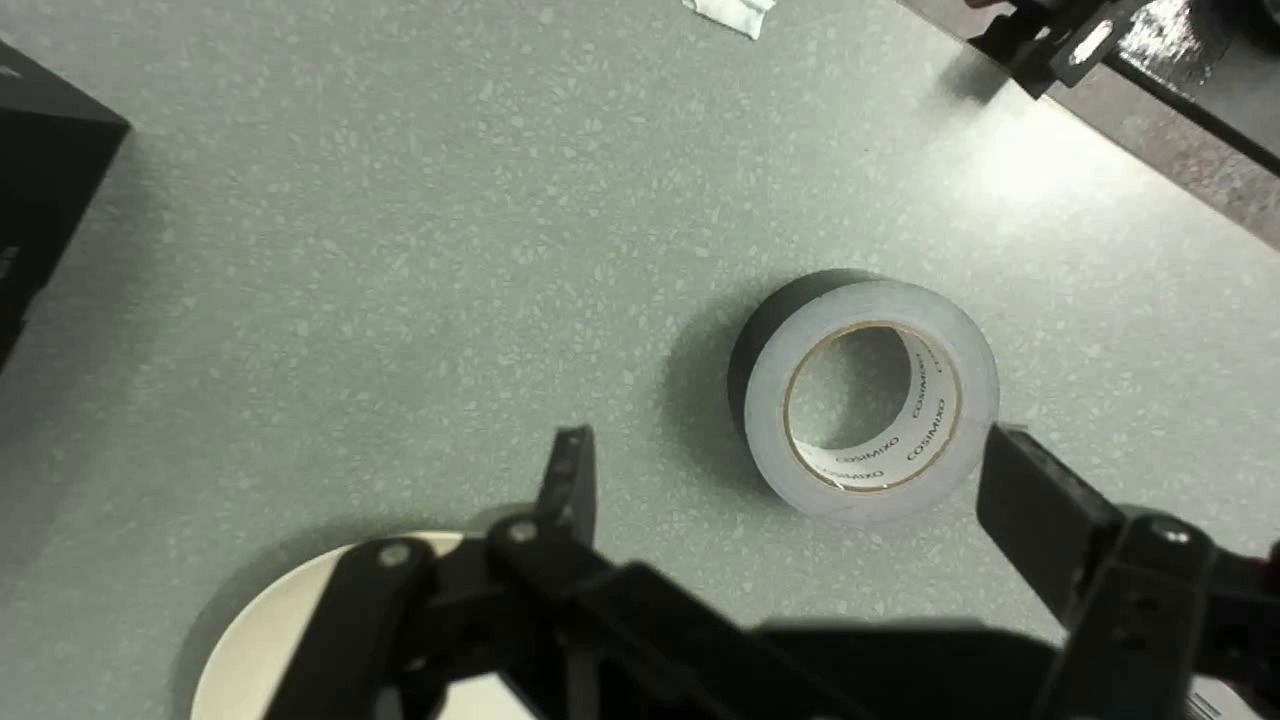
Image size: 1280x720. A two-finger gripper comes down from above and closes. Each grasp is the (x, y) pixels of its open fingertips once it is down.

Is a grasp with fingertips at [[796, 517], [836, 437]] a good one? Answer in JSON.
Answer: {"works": true}

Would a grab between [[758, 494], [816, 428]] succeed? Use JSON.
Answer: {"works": true}

